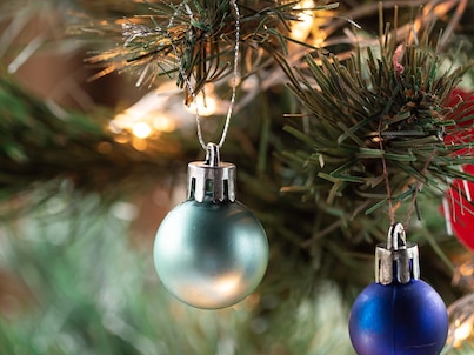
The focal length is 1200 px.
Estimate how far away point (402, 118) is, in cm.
31.1
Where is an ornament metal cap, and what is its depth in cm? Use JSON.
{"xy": [396, 258], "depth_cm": 32.1}
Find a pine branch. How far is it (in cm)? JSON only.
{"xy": [201, 1], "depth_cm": 31.5}
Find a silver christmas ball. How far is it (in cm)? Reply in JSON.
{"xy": [211, 253], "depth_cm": 31.7}
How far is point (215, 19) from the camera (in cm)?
31.4
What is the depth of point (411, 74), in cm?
30.9
